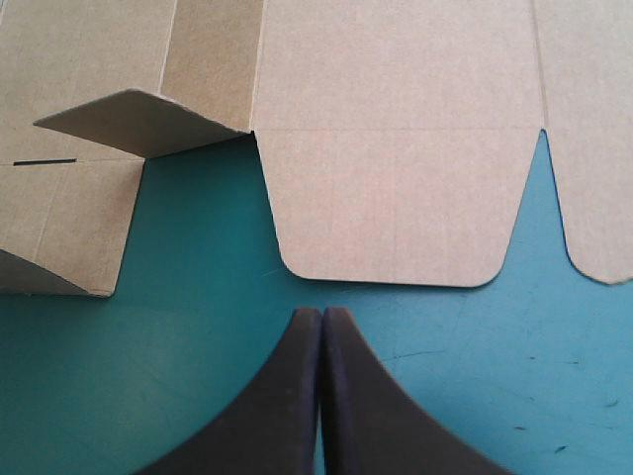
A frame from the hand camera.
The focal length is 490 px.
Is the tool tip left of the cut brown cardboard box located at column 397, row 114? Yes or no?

Yes.

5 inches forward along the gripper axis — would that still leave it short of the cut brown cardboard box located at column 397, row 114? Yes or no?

Yes.

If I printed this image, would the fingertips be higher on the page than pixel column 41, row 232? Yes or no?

No.

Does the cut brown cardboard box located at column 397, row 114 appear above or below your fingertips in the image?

Above.

